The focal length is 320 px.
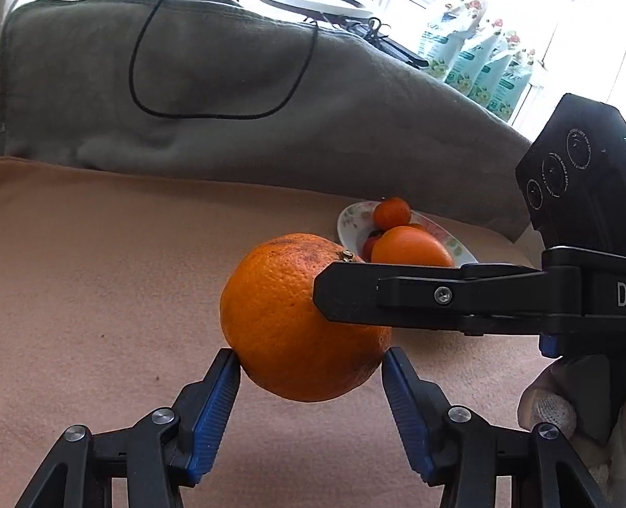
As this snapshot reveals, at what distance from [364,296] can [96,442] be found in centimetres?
9.1

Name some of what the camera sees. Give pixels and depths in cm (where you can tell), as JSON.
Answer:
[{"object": "grey cushion", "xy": [215, 86], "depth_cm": 25.2}, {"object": "looped black cable", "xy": [140, 103]}, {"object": "large orange", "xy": [287, 312], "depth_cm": 10.2}, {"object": "peach cushion", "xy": [61, 290], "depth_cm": 17.2}, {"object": "plate", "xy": [349, 222], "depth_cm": 32.0}]

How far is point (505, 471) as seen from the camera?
5.7cm

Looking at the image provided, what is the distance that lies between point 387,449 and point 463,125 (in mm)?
362

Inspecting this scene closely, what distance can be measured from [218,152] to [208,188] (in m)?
0.044

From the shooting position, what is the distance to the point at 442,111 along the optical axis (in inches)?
12.66

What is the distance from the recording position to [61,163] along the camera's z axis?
25.0cm

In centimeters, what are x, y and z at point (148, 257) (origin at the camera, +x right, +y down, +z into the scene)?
(-13.0, 0.1, 22.6)

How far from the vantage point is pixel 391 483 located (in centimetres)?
14.6

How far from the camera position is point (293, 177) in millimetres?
328

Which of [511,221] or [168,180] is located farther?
[511,221]

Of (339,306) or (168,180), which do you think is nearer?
(339,306)

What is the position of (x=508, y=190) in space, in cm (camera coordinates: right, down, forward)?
(31.5, -10.8, 43.6)

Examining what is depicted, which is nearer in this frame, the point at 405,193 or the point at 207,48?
the point at 207,48

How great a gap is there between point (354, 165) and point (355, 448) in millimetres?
273

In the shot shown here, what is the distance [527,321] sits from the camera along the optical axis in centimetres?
6.4

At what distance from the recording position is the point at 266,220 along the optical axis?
311 mm

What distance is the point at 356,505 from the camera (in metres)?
0.131
